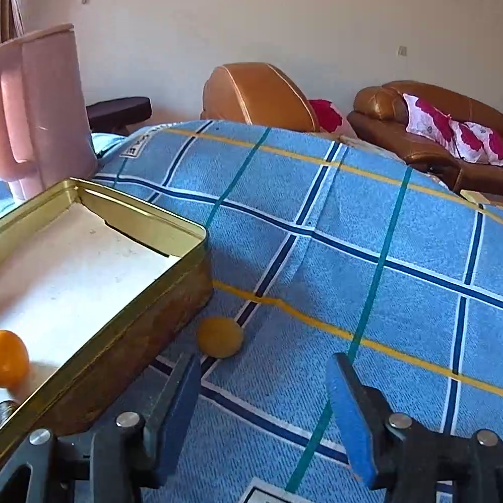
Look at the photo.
The small yellow fruit at x=220, y=336 or the pink kettle at x=31, y=105: which one is nearer the camera?
The small yellow fruit, by the look of it.
Estimate the distance that separates the pink kettle at x=31, y=105 and the small yellow fruit at x=220, y=336. No need to be exact.
I get 33cm.
How wide is the small yellow fruit at x=220, y=336 from the gripper's point of view? No need to be exact.
About 3cm.
How far off is the gold tin tray at x=137, y=336 from whoever took this picture? No need to be exact.
16cm or so.
